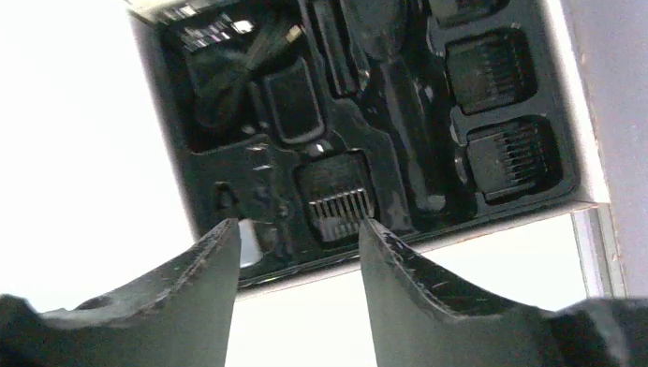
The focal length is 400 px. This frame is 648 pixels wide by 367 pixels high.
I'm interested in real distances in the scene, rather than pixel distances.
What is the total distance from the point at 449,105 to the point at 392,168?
0.059 m

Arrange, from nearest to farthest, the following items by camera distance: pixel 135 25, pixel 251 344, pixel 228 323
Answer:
pixel 228 323, pixel 135 25, pixel 251 344

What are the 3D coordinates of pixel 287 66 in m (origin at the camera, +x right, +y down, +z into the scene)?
(-0.026, -0.085, 0.290)

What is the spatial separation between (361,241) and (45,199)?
30.7cm

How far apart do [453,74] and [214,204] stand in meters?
0.185

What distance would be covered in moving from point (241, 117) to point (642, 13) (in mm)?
291

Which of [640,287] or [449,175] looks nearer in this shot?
[449,175]

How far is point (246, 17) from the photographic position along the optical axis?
281 millimetres

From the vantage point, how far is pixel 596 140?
0.874ft

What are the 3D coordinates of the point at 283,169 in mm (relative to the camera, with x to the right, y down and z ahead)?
(-28, -9, 274)

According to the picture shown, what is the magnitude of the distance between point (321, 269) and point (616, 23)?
0.286 m

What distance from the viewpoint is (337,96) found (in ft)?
0.902

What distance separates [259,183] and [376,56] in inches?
4.62

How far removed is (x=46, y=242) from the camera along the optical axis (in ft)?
1.070

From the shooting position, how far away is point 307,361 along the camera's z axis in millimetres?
335

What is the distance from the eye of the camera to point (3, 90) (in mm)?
319

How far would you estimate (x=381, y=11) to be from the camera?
0.901 ft

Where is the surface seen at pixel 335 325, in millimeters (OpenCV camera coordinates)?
(9, 117, 333)

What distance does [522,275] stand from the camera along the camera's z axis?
33.1cm

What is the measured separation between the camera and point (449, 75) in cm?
27.7

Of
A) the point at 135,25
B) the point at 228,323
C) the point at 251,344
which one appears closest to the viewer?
the point at 228,323

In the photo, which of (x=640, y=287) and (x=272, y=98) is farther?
(x=640, y=287)

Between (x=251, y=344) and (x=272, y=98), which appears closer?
(x=272, y=98)
